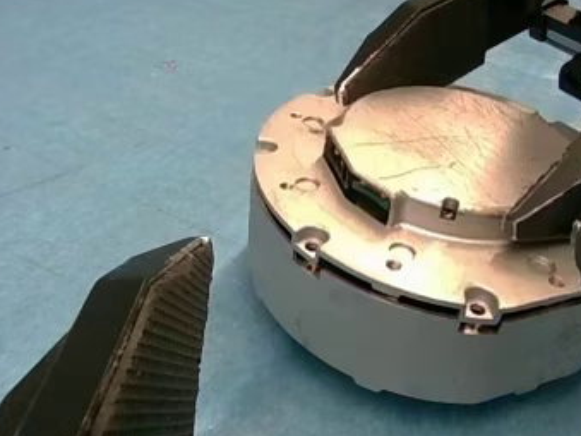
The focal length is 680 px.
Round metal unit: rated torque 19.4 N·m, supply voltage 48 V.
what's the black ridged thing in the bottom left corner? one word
Gripper
how far away is the motor housing at (x=425, y=328) from the spot at pixel (x=173, y=332)
(in centimetres) Round it.
6
So how far away from us is the motor housing at (x=425, y=328) in this picture, in centimetres? Round it.
13
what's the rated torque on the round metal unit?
19.4 N·m
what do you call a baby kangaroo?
A baby kangaroo is called a joey.
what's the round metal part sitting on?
It's sitting on a light blue surface.
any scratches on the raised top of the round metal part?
Yes, the raised top has visible scratches.
